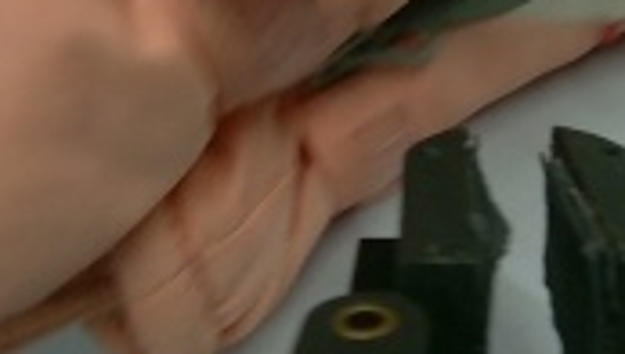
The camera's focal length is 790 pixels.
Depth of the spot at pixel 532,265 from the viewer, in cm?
14.0 centimeters
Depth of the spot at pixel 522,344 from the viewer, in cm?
13.4 centimeters
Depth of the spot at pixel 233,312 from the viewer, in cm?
14.0 centimeters
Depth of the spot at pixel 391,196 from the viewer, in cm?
16.0 centimeters
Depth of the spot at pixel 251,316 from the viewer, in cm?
14.4 centimeters
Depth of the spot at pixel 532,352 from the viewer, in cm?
13.6 centimeters
